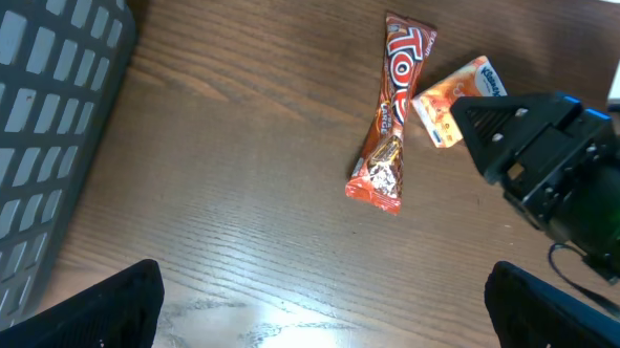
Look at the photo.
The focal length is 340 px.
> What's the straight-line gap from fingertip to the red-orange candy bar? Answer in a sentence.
The gap between the jaw tips and the red-orange candy bar is about 9.2 inches.
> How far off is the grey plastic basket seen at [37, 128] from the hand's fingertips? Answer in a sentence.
Measured from the fingertips, the grey plastic basket is 8.7 inches away.
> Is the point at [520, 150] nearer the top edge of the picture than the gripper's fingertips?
Yes.
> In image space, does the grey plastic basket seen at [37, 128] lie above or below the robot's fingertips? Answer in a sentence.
In the shot, the grey plastic basket seen at [37, 128] is above the robot's fingertips.
